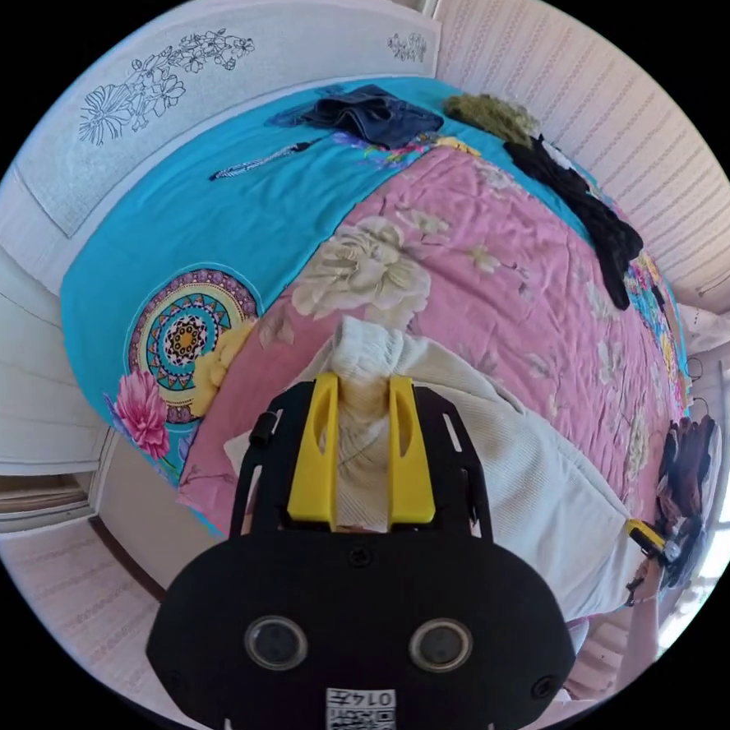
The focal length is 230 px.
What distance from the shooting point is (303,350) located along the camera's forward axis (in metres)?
0.225

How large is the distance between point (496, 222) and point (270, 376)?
0.438 metres

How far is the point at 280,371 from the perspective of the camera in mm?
219

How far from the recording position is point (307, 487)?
6.5 centimetres

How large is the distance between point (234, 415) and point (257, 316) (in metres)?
0.108

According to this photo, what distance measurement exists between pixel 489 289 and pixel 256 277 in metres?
0.304

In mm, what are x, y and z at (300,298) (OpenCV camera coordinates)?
(-71, -73, 245)

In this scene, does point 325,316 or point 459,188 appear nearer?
point 325,316

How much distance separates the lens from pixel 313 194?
304mm

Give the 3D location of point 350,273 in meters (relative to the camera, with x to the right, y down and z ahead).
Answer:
(-0.017, -0.107, 0.260)

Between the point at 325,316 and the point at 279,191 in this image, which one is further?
the point at 279,191

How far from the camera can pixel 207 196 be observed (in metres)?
0.278

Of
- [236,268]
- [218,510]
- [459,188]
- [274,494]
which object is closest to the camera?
[274,494]

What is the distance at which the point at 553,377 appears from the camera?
0.268m

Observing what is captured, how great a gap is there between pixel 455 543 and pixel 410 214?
381 millimetres

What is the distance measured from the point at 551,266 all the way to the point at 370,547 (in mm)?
499

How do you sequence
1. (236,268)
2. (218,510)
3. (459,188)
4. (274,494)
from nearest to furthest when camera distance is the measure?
1. (274,494)
2. (218,510)
3. (236,268)
4. (459,188)

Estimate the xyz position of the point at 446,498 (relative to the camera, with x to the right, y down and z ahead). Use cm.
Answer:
(2.5, 4.1, 6.2)

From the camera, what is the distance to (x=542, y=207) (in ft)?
1.283

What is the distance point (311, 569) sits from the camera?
0.133ft

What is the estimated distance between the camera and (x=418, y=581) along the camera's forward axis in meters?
0.038

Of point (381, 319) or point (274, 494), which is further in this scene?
point (381, 319)

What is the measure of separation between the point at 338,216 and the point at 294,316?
176mm
